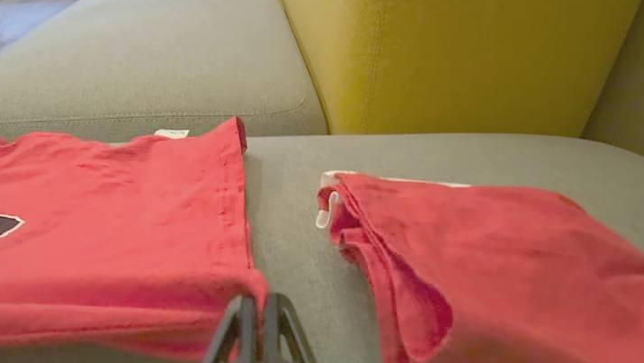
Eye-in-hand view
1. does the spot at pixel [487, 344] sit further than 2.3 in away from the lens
Yes.
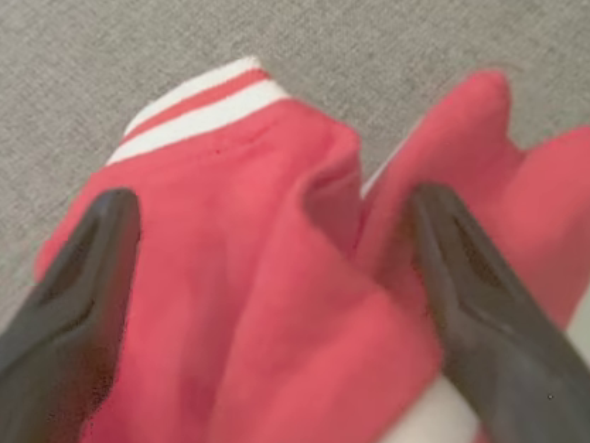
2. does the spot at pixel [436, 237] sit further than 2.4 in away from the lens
Yes.
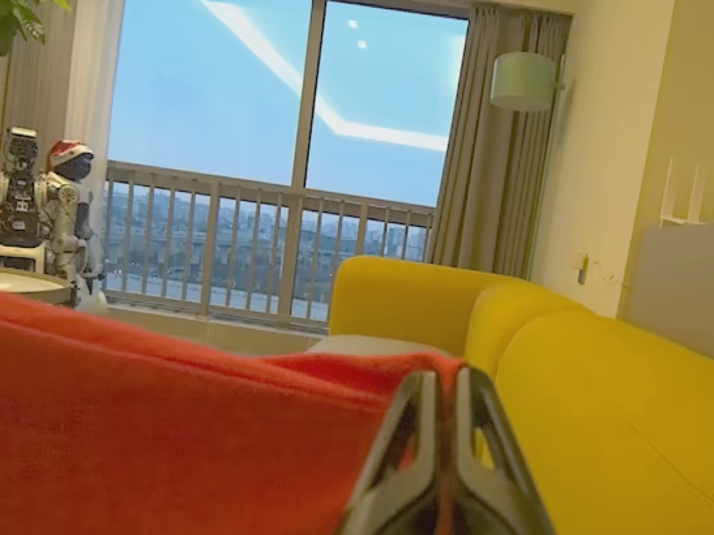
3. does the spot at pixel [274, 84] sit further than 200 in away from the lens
No.
